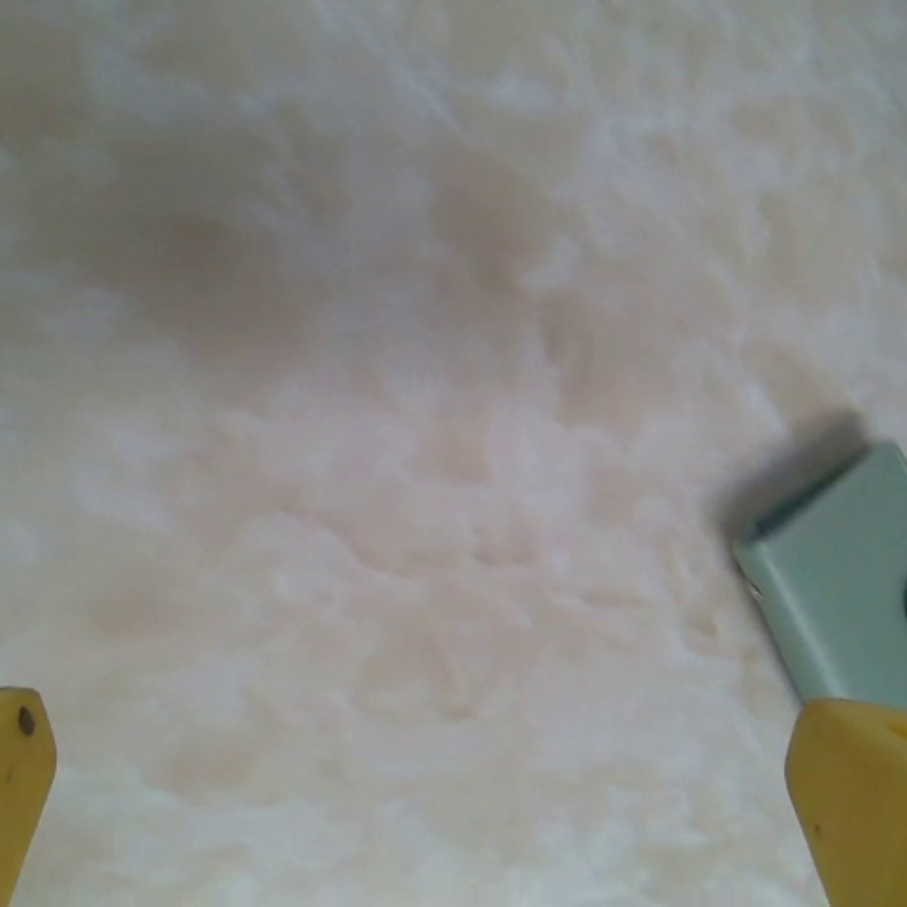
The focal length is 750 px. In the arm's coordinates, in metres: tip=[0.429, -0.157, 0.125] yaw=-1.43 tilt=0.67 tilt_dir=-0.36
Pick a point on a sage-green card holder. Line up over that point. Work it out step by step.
Sage-green card holder: at (870, 596)
Where the gripper would land: (272, 638)
Offset right in the image ≈ 0.183 m
Offset up in the image ≈ 0.008 m
Image right, in the arm's axes = (cos(yaw), sin(yaw)) = (cos(-1.43), sin(-1.43)) = (0.140, -0.990)
Image up, in the arm's axes = (-sin(yaw), cos(yaw)) = (0.990, 0.140)
Move = offset right × image right + offset up × image up = 0.183 × (0.140, -0.990) + 0.008 × (0.990, 0.140) = (0.034, -0.180) m
Goal = tip + move = (0.429, -0.157) + (0.034, -0.180) = (0.463, -0.337) m
Length of the move = √(0.034² + (-0.180)²) = 0.183 m
Lined up before the move (within 0.02 m)? 0.183 ≥ 0.02, so no
